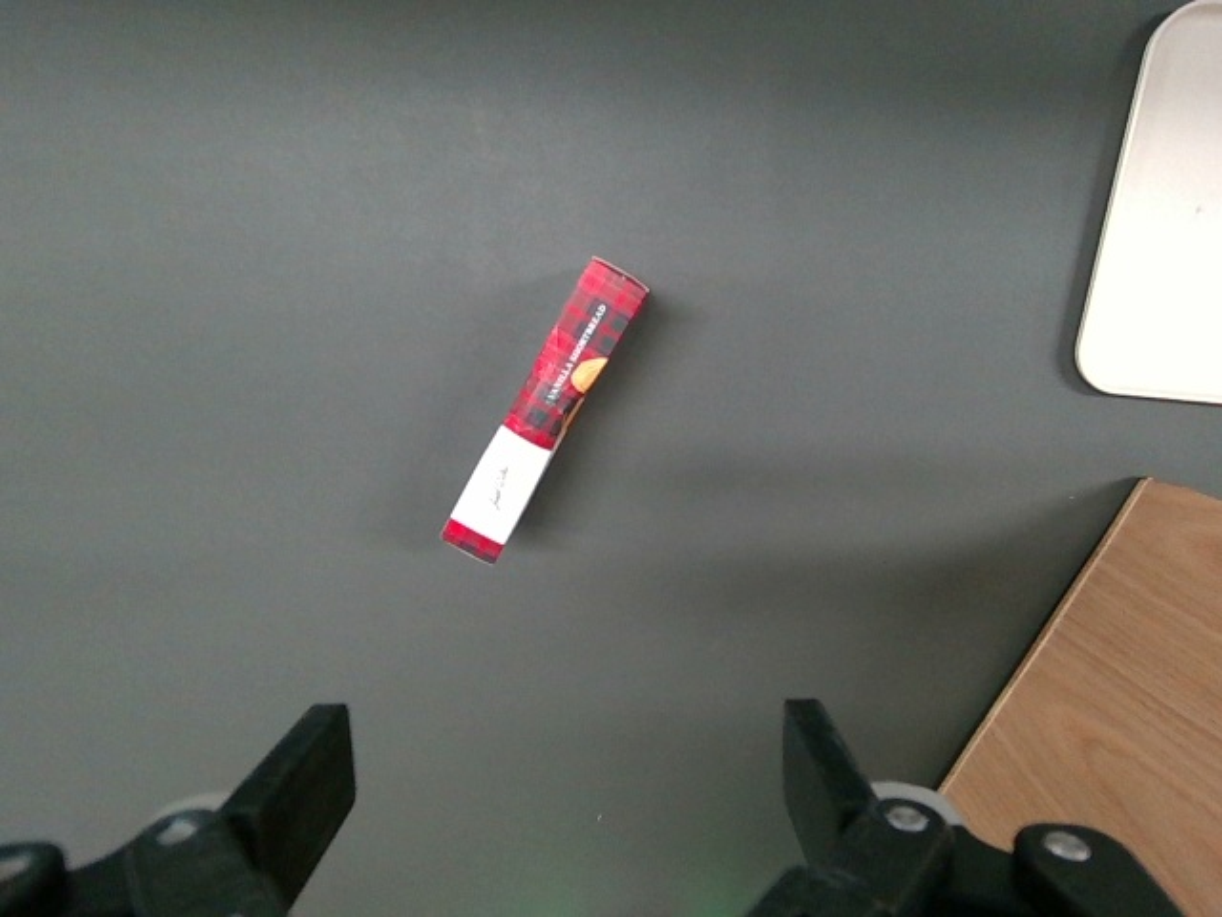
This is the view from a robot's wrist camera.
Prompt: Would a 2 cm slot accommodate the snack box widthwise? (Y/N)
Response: N

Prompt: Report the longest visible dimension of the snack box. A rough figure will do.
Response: Maybe 21 cm.

